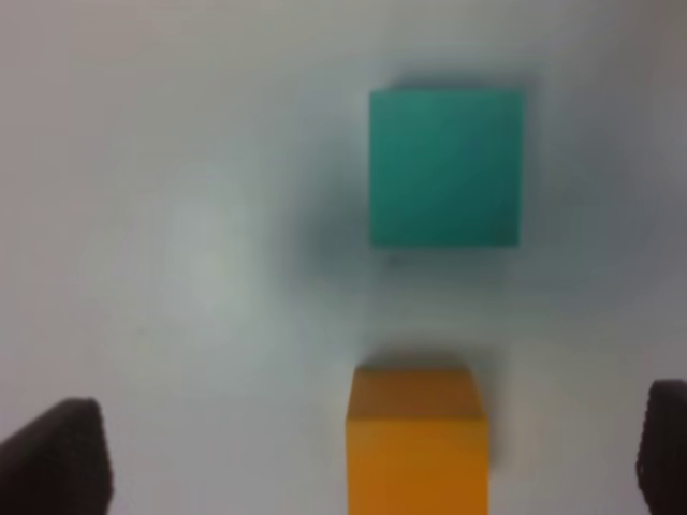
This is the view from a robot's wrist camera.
Depth reading at the surface at <201, 445>? Answer: Approximately 21.7 centimetres
What's the distance from my viewpoint to the surface at <584, 158>? Answer: Approximately 19.9 centimetres
What's the range from the camera to the surface at <266, 265>? Answer: Approximately 20.7 centimetres
Please tell me the depth of the surface at <1, 381> as seen from the camera. Answer: Approximately 21.5 centimetres
